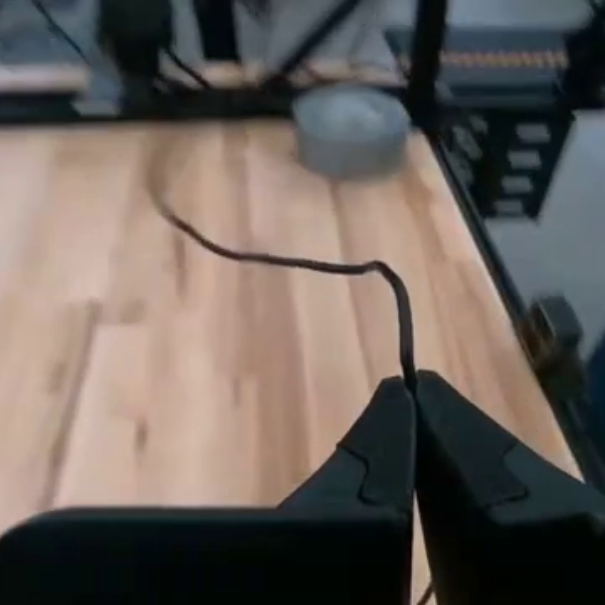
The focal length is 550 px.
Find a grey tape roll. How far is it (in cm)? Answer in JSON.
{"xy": [352, 120], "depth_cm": 65.0}
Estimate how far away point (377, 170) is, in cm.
63.6
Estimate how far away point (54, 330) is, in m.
0.46
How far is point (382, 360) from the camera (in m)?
0.46
